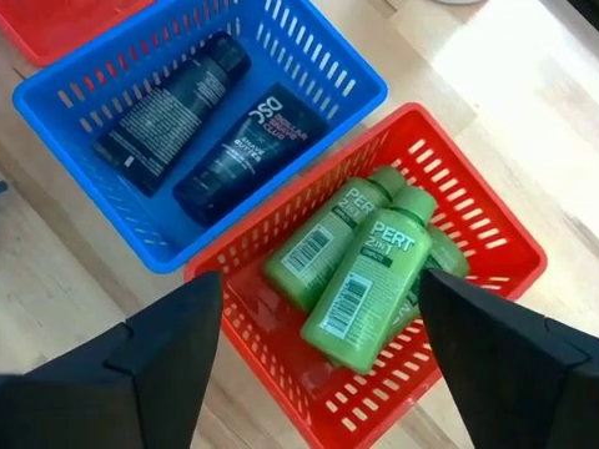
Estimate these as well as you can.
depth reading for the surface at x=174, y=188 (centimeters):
22
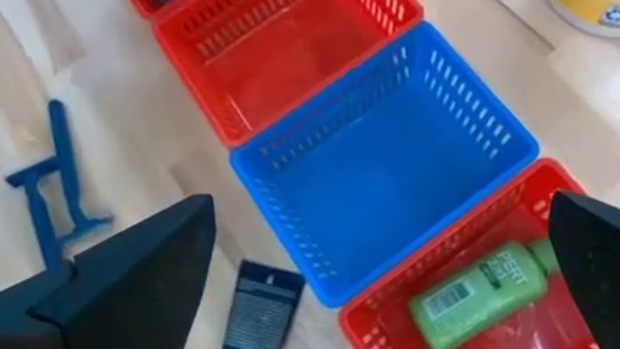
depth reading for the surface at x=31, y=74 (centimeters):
42
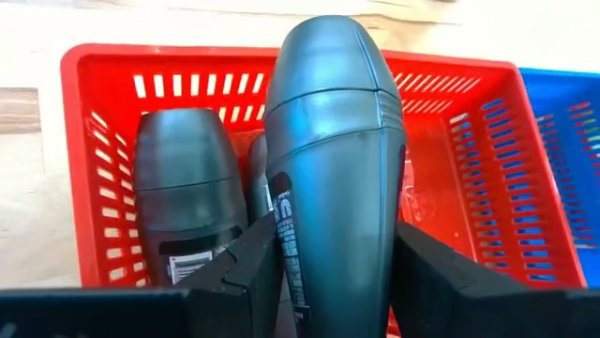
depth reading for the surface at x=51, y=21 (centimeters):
16
